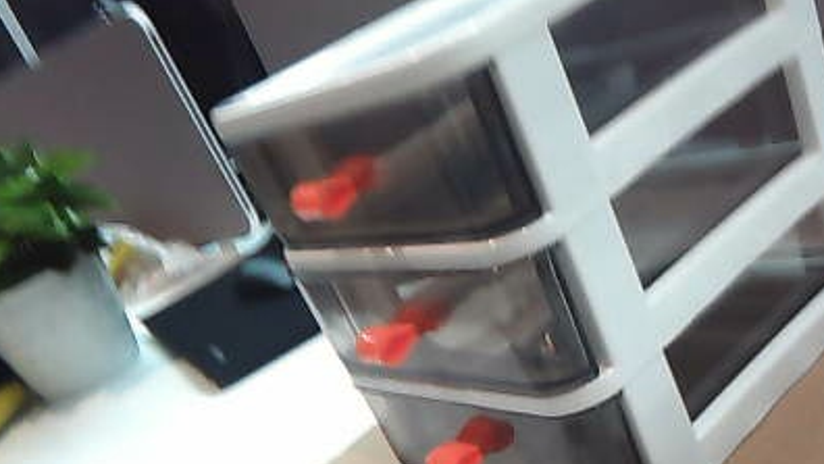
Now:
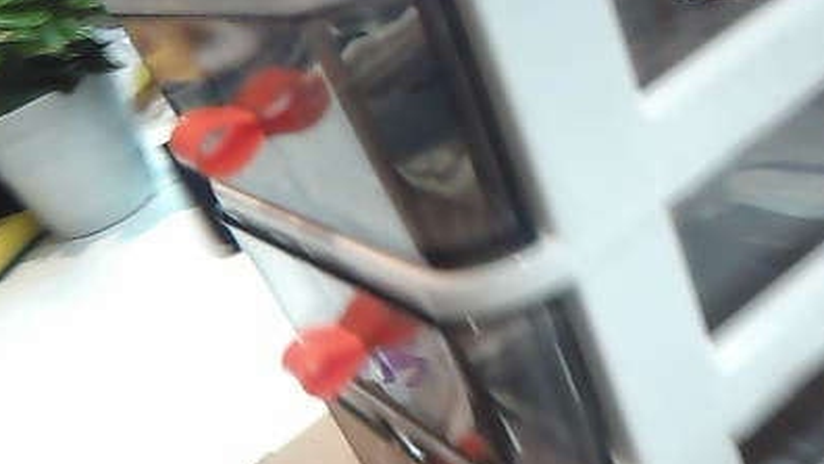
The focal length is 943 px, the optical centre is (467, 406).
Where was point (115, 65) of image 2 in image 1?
[105, 245]
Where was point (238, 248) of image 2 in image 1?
[227, 387]
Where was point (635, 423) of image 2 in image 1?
[604, 329]
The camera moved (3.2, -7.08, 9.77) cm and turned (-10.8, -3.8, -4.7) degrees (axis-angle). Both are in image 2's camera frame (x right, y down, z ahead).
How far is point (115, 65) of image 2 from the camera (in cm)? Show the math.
Match in image 1: (105, 245)
Lens distortion: small
With the camera's turn undone = (105, 245) rotated by (10.8, 3.8, 4.7) degrees = (180, 32)
Parallax in x = 180 - 115 = 65 px
Pixels from centre = 180 - 467 = -287 px
Depth = (focal length · move right - pixels from centre · move ahead) / parallax = (943 · 3.2 - (-287) · 9.77) / 65 = (3017.6 - (-2803.99)) / 65 = 5821.59 / 65 = 89.6 cm
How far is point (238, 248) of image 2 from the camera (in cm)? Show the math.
Match in image 1: (227, 387)
Lens distortion: small
With the camera's turn undone = (227, 387) rotated by (10.8, 3.8, 4.7) degrees = (298, 191)
Parallax in x = 298 - 238 = 60 px
Pixels from centre = 298 - 467 = -169 px
Depth = (focal length · move right - pixels from centre · move ahead) / parallax = (943 · 3.2 - (-169) · 9.77) / 60 = (3017.6 - (-1651.13)) / 60 = 4668.73 / 60 = 77.8 cm
